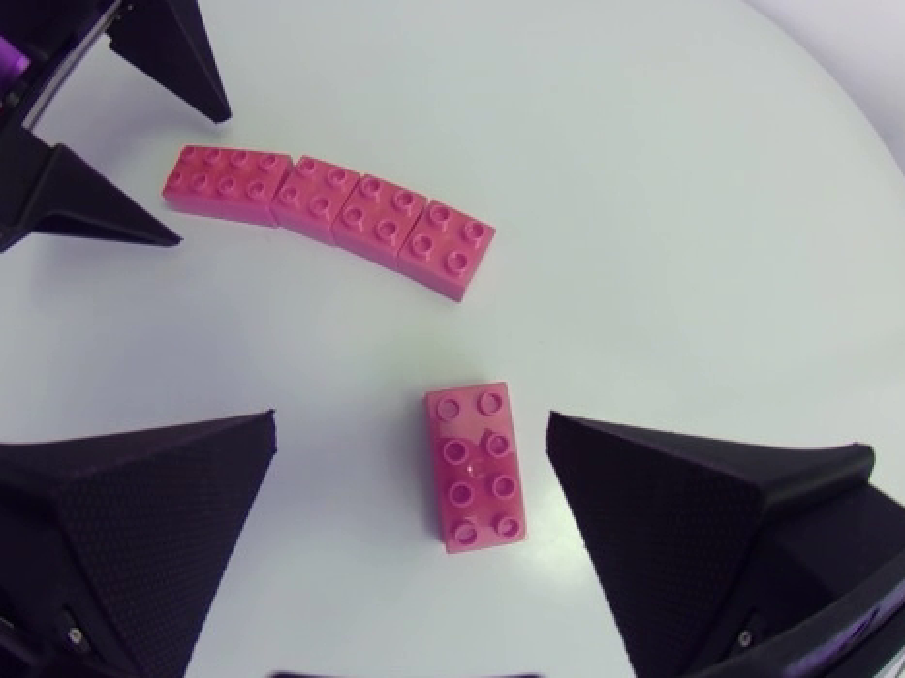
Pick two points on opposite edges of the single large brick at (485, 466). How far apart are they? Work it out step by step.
Actual span ≈ 3.2 cm
Endpoints: (432, 473), (519, 462)
Apparent span = √((519 − 432)² + (473 − 462)²) = 88 px
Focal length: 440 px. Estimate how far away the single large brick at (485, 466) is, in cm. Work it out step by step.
Depth = focal length × actual span ÷ apparent span = 440 × 3.2 ÷ 88 = 16.0 cm
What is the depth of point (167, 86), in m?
0.176
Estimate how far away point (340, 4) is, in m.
0.258
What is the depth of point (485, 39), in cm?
24.7
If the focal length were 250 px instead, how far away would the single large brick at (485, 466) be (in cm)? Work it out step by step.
Depth = focal length × actual span ÷ apparent span = 250 × 3.2 ÷ 88 = 9.1 cm
